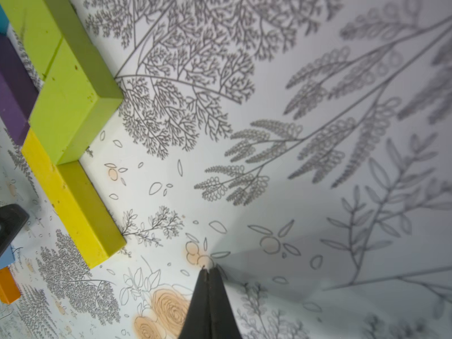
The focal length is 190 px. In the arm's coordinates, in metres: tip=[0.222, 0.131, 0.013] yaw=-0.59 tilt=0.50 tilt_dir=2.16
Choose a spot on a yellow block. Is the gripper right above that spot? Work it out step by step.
Yellow block: pixel (80, 208)
Spot straight below the gripper: (211, 272)
Offset right in the picture ≈ -0.080 m
Offset up in the picture ≈ 0.022 m
Picture right, in the arm's axes = (cos(yaw), sin(yaw)) = (cos(-0.59), sin(-0.59)) = (0.831, -0.556)
Picture up, in the arm's axes = (-sin(yaw), cos(yaw)) = (0.556, 0.831)
Move = offset right · picture right + offset up · picture up = -0.080 · (0.831, -0.556) + 0.022 · (0.556, 0.831) = (-0.054, 0.063) m
Target = tip + move = (0.222, 0.131) + (-0.054, 0.063) = (0.168, 0.194) m
Length of the move = √((-0.054)² + 0.063²) = 0.083 m
Lined up (within 0.02 m)? 0.083 ≥ 0.02, so no
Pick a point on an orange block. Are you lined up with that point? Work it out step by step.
Orange block: pixel (1, 277)
Spot straight below the gripper: (211, 272)
Offset right in the picture ≈ -0.310 m
Offset up in the picture ≈ -0.127 m
Picture right, in the arm's axes = (cos(yaw), sin(yaw)) = (cos(-0.59), sin(-0.59)) = (0.831, -0.556)
Picture up, in the arm's axes = (-sin(yaw), cos(yaw)) = (0.556, 0.831)
Move = offset right · picture right + offset up · picture up = -0.310 · (0.831, -0.556) + (-0.127) · (0.556, 0.831) = (-0.328, 0.067) m
Target = tip + move = (0.222, 0.131) + (-0.328, 0.067) = (-0.106, 0.198) m
Length of the move = √((-0.328)² + 0.067²) = 0.335 m
Lined up (within 0.02 m)? 0.335 ≥ 0.02, so no
